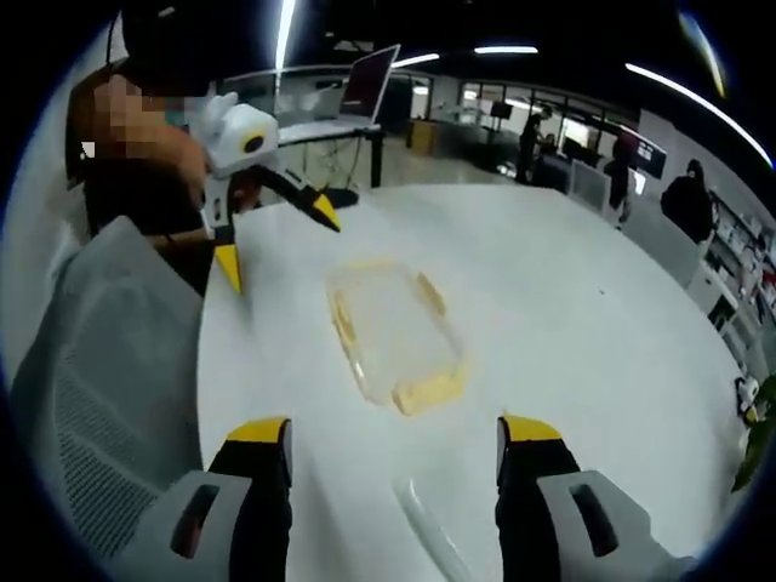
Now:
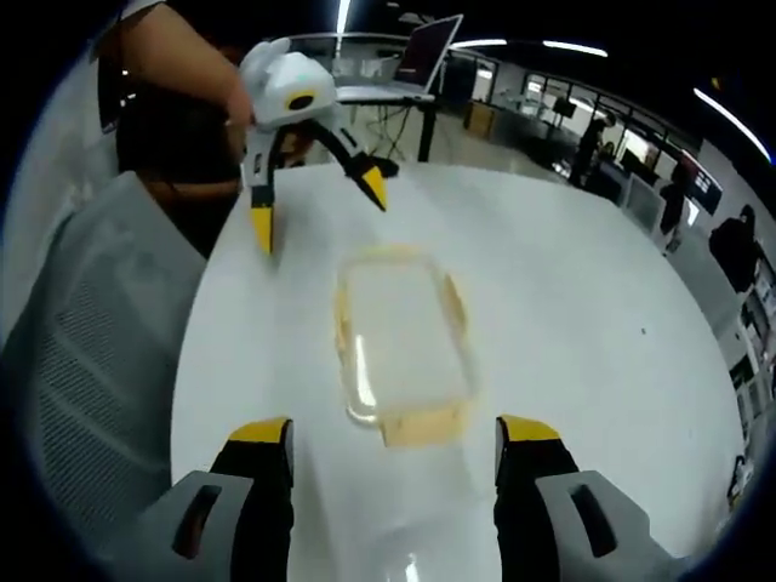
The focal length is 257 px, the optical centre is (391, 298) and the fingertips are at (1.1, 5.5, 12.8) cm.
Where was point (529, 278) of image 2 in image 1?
[491, 268]
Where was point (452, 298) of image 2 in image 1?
[430, 294]
